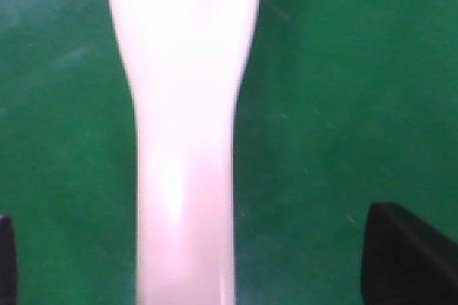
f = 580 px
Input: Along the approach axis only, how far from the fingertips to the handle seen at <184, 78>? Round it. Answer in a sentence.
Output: The approach-axis offset between the TCP and the handle seen at <184, 78> is 0.03 meters.
